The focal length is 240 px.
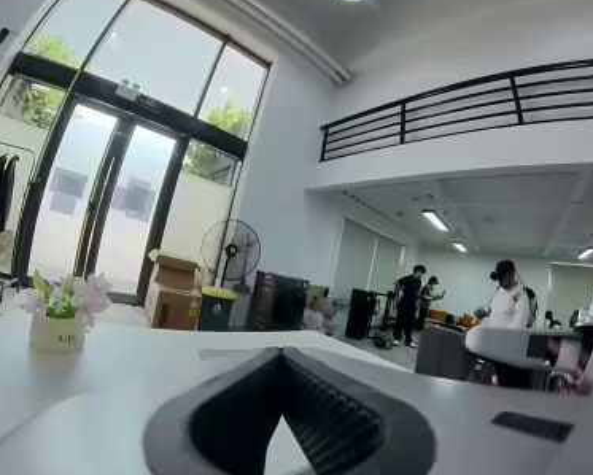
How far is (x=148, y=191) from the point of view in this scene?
2773 mm

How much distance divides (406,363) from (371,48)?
222.04 inches

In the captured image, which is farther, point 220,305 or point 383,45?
point 383,45

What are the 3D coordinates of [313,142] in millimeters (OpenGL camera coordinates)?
(332, 1740, -4209)

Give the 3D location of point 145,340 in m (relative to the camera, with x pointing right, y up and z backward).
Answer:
(-0.418, -0.294, -0.571)

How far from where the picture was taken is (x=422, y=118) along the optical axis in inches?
117.48

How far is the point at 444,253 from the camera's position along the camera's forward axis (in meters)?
6.555

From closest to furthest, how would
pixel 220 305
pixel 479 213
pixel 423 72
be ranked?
pixel 220 305, pixel 423 72, pixel 479 213

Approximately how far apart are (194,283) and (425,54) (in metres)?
4.880

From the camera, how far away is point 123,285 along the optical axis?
2.595 metres

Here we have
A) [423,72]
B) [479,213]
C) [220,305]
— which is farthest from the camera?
[479,213]

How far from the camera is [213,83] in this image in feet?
10.629

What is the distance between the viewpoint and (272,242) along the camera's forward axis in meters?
3.716

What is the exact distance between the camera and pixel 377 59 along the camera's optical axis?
3.769 m

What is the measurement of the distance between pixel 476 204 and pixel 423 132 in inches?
60.27

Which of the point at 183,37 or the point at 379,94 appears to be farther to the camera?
the point at 379,94

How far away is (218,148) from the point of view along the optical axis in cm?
333.2

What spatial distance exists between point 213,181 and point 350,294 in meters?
3.660

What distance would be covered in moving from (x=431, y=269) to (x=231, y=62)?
7.208 m

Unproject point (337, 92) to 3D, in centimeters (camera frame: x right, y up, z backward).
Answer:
(86.7, 291.6, -440.4)

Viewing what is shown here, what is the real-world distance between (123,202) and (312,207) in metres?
2.975

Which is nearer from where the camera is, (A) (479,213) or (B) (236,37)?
(B) (236,37)

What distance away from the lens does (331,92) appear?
14.693 feet
